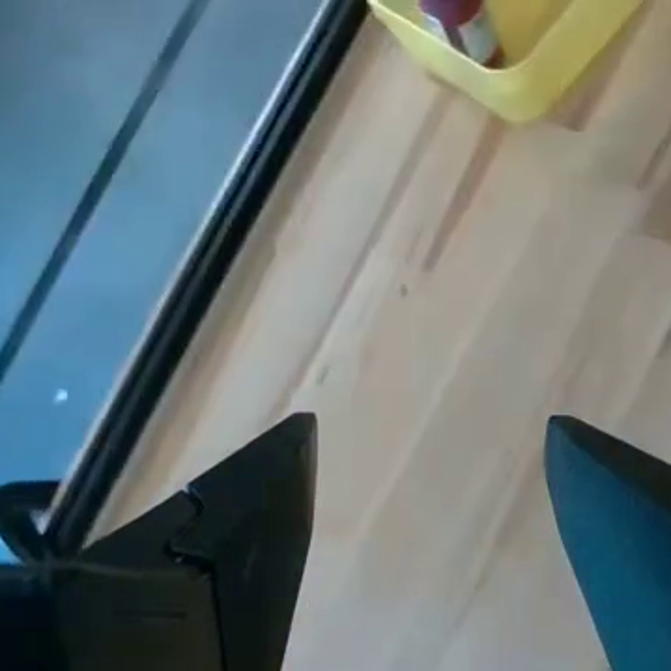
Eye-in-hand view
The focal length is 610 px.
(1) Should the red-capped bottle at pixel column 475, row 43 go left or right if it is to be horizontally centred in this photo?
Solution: left
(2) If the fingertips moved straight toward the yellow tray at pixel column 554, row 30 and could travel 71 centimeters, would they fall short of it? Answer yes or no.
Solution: no
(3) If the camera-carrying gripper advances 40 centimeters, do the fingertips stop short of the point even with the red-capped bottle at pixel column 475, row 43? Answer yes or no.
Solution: no
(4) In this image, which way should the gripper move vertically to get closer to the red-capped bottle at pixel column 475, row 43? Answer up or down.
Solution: up
